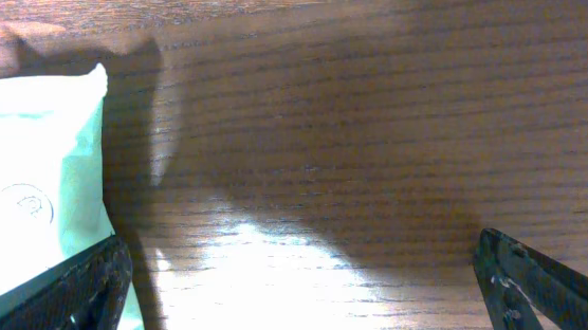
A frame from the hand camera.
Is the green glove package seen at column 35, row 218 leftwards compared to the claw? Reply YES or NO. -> YES
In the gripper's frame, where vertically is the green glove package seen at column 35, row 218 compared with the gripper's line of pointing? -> up by 0.9 inches
